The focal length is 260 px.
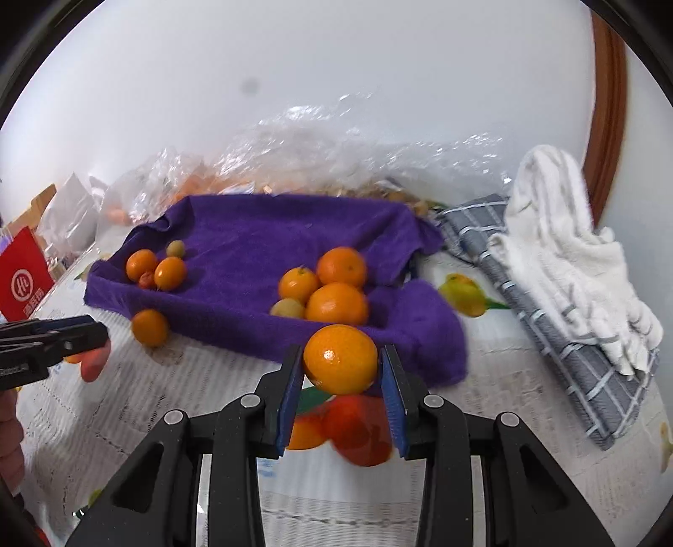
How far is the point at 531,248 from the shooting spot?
0.20 meters

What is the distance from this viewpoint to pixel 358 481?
0.372 ft

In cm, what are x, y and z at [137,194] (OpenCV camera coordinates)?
(-35.3, -15.7, 32.2)

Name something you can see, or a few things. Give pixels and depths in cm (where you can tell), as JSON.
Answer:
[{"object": "red sign", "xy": [23, 282]}, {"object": "purple towel", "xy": [269, 236], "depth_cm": 29.8}, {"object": "white towel", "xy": [563, 252], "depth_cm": 17.8}, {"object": "grey checked cloth", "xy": [544, 322], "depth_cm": 16.9}]

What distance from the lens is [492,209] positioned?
0.945 feet

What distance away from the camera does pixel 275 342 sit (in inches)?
6.44

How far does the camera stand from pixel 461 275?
25.9cm

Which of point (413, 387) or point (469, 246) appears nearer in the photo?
point (413, 387)

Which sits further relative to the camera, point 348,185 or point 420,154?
point 348,185

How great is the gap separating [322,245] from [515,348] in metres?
0.22

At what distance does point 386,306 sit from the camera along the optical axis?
0.21 metres

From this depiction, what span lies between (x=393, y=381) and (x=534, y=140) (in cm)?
48.9

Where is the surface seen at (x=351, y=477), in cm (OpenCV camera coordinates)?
(0.5, 10.7, 11.5)

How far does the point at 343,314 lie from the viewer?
0.17 m

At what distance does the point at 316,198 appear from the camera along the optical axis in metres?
0.31

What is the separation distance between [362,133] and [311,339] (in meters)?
0.30

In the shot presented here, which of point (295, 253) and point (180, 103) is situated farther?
point (180, 103)

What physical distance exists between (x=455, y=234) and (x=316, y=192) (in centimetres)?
18.4
